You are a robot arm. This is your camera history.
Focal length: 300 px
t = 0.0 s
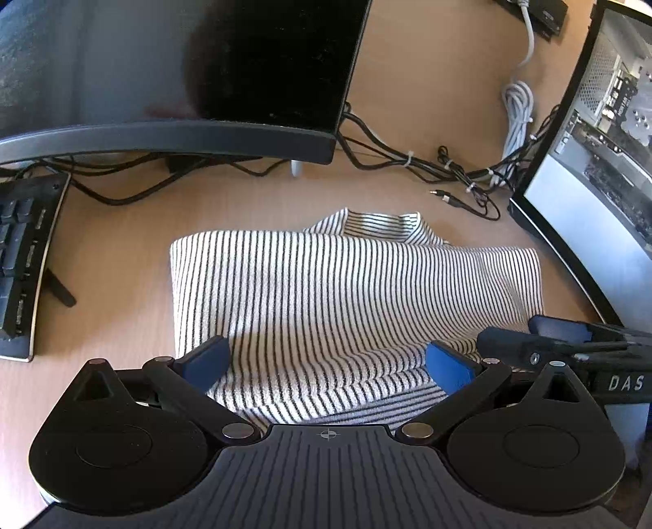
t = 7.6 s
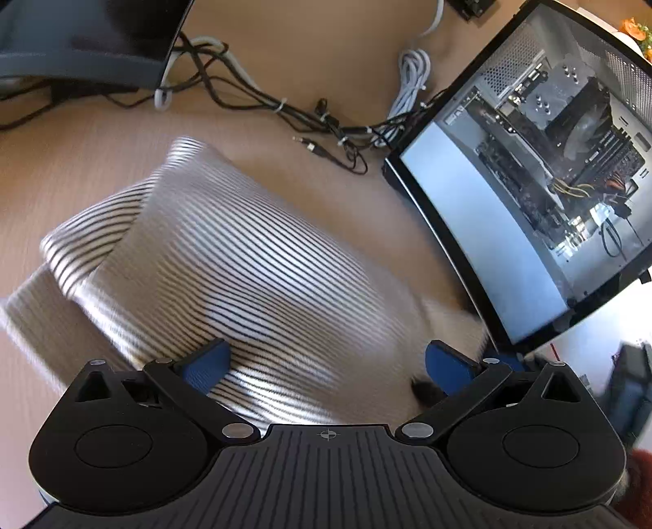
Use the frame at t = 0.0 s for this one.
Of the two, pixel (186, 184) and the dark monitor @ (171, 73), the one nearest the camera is the dark monitor @ (171, 73).
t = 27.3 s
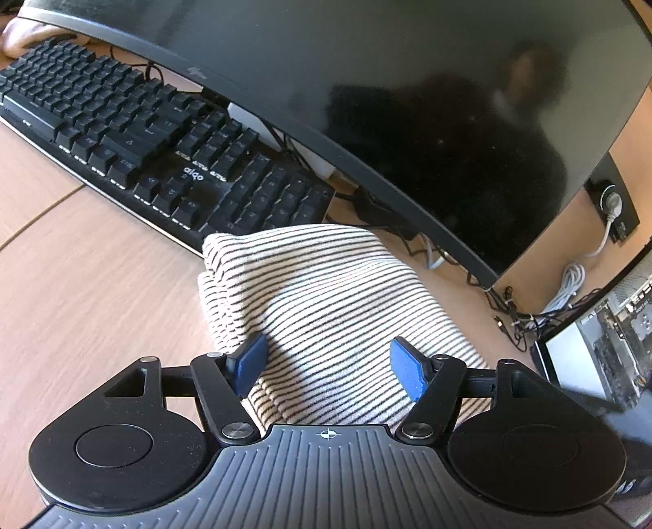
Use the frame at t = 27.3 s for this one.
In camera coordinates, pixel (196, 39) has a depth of 198 millimeters.
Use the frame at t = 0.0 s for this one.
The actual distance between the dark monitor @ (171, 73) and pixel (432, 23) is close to 333 millimeters.
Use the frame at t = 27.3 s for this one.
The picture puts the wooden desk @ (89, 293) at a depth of 147 millimeters.
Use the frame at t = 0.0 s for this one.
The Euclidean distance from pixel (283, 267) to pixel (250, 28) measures 133 millimeters.
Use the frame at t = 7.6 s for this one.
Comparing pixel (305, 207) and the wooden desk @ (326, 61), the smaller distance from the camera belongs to pixel (305, 207).
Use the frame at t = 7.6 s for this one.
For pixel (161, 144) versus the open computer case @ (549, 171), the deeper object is the open computer case @ (549, 171).
